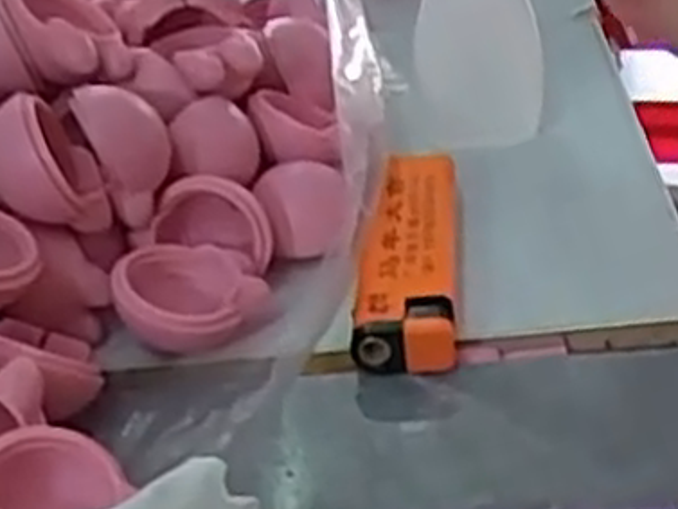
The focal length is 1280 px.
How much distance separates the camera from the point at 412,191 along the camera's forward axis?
0.328m

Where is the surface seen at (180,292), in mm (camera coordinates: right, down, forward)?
(-36, 9, 308)

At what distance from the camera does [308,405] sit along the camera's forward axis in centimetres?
28.2

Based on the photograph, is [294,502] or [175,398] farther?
[175,398]

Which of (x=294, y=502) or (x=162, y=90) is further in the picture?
(x=162, y=90)

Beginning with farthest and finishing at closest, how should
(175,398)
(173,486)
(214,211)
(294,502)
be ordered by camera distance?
(214,211), (175,398), (294,502), (173,486)

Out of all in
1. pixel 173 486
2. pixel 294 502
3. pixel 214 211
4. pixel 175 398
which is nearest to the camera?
pixel 173 486

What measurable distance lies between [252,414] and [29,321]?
2.16 inches

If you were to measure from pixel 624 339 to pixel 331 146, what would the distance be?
0.095 metres

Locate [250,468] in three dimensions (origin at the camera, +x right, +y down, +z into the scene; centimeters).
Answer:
(-1.8, 4.4, 26.7)

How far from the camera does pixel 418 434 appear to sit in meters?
0.272

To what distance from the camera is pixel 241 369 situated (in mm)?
296

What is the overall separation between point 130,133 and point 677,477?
15.0 cm

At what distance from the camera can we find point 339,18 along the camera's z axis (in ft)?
1.209

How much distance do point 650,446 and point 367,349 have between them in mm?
67

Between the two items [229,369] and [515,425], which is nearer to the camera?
[515,425]

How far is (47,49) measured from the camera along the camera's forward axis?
12.56 inches

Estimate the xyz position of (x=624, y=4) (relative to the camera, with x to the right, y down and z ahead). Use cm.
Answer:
(5.7, -5.0, 25.2)

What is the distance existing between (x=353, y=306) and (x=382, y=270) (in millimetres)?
12

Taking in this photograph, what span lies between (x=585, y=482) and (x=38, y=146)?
137 millimetres

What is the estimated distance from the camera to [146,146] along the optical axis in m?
0.313

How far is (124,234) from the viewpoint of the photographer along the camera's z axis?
0.312m

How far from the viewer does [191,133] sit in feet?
1.064
